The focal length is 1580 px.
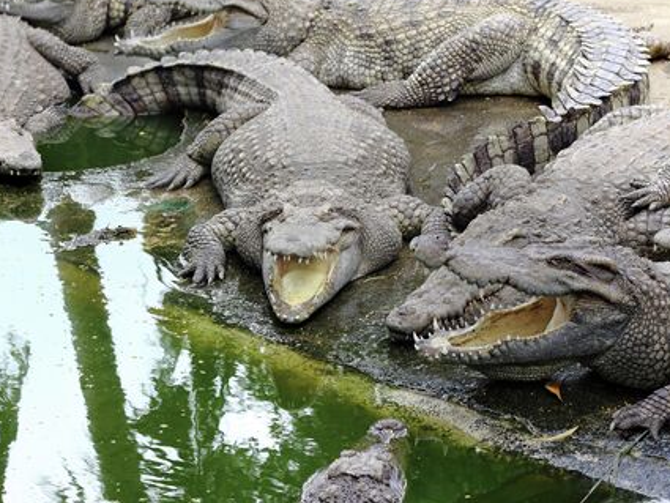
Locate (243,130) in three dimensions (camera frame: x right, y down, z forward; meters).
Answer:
(-0.45, -0.60, 7.77)

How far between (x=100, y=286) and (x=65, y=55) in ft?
10.3

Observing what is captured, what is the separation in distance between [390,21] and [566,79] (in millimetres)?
1371

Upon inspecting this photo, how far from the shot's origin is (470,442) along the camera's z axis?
5362 mm

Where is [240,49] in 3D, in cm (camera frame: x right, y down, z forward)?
(-56, -119, 928)

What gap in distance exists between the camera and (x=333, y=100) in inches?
317

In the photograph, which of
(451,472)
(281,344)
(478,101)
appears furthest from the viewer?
(478,101)

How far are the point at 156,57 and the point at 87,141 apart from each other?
3.30 ft

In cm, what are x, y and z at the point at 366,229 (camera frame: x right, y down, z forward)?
(14, -9, 678)

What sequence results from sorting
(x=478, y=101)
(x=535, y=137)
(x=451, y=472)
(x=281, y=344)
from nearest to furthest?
(x=451, y=472)
(x=281, y=344)
(x=535, y=137)
(x=478, y=101)

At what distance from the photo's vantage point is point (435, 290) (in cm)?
598

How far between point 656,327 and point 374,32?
4.17m

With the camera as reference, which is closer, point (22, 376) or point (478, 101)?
point (22, 376)

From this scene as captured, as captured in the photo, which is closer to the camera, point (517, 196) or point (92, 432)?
point (92, 432)

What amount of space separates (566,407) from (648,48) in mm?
3745

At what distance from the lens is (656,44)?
883 centimetres

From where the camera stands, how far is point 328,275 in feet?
21.2

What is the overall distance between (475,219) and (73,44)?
4564mm

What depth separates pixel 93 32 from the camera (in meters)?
10.2

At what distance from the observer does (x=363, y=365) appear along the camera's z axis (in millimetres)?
5934

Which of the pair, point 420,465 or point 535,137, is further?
point 535,137

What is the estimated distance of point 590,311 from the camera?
17.5 ft

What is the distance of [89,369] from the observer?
595cm
